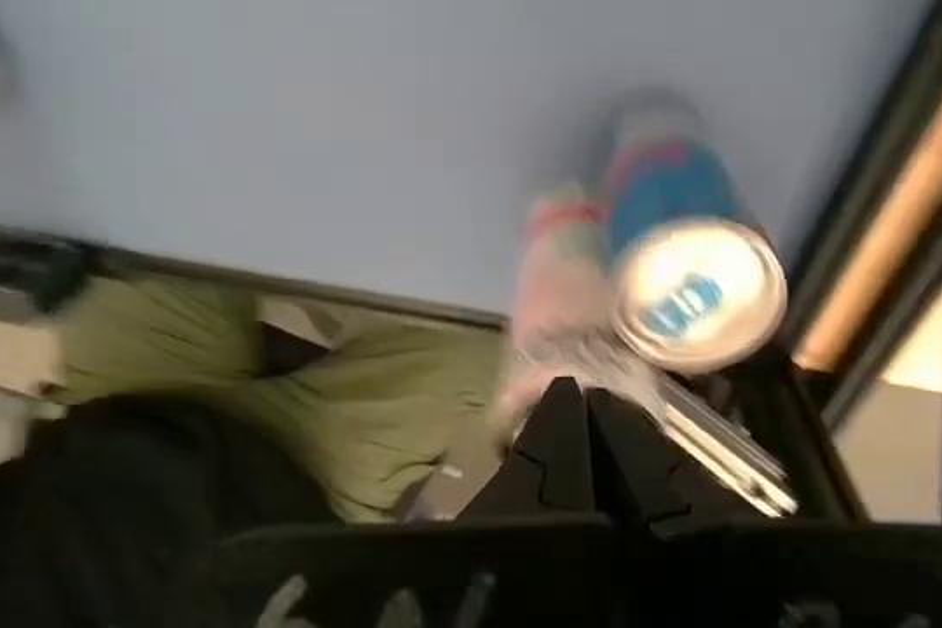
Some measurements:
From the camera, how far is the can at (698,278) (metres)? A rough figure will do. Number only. 0.17
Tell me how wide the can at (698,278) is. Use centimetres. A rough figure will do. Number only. 4
